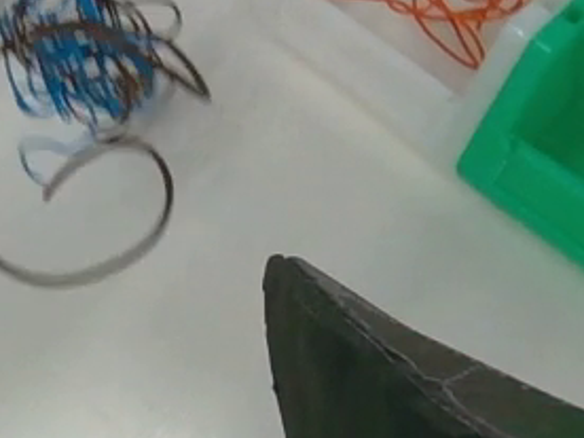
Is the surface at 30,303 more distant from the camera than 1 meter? no
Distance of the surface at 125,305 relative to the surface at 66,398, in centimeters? 5.1 centimeters
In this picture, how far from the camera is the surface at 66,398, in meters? 0.418 meters
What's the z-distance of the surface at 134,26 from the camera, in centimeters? 47.3 centimeters
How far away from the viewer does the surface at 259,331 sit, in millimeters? 413 millimeters
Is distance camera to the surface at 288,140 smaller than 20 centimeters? no
